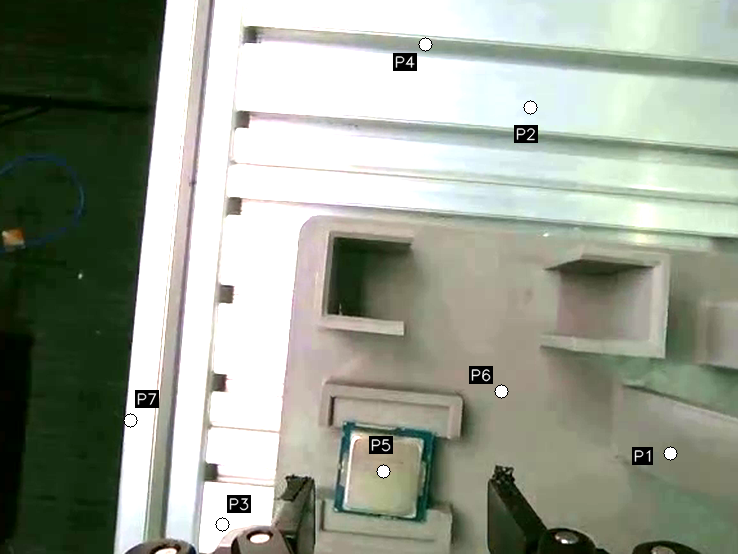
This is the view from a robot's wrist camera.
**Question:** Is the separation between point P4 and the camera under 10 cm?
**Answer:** No

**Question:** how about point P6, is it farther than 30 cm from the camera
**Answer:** No

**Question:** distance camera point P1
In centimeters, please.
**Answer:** Approximately 17.2 cm

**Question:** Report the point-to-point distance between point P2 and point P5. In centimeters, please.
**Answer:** Approximately 17.2 cm

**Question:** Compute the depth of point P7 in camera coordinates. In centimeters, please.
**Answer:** Approximately 22.3 cm

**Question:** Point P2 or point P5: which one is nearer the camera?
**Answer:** Point P5

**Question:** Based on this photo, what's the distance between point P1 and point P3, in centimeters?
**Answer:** Approximately 18.3 cm

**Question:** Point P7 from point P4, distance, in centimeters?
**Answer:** Approximately 21.7 cm

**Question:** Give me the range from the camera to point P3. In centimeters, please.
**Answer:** Approximately 21.9 cm

